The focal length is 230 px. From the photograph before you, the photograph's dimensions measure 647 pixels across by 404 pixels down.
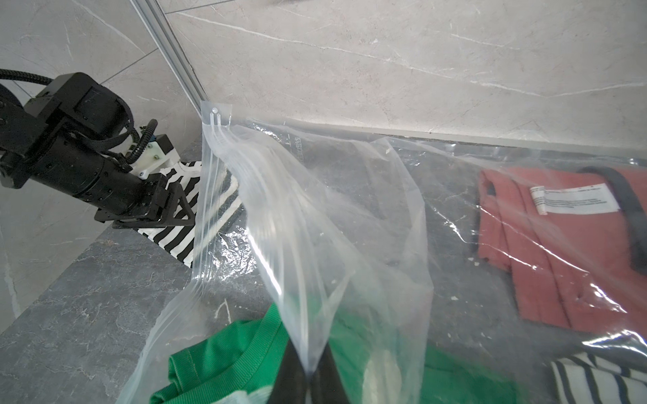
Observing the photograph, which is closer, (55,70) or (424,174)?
(424,174)

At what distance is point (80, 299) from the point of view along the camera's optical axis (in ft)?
1.189

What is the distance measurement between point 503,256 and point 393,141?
24.6 cm

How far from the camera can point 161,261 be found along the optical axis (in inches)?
14.68

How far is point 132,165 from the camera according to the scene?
324 mm

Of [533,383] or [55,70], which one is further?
[55,70]

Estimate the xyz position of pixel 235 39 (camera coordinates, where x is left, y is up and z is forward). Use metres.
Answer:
(0.164, 0.319, 0.477)

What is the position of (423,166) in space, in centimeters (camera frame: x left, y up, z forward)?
(-18.5, 5.6, 38.0)

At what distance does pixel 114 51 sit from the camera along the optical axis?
0.475 m

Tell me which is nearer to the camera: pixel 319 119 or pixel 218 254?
pixel 218 254

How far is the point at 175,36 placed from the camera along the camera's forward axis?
0.541 m

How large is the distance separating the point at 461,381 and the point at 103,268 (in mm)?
532

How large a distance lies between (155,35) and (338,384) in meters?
0.722

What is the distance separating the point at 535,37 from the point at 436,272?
12.21 inches

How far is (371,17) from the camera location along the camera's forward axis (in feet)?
1.141

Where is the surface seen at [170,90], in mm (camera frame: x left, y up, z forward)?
(368, 270, 583)

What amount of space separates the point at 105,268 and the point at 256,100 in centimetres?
44.7

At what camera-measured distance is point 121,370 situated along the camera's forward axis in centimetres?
28.5

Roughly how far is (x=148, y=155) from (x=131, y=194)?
0.261 feet

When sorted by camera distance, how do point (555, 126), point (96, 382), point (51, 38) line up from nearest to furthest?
point (96, 382) → point (555, 126) → point (51, 38)

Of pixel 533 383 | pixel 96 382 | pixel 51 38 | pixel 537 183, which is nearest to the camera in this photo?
pixel 533 383

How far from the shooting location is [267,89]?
53.5 centimetres

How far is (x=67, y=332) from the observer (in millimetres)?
332
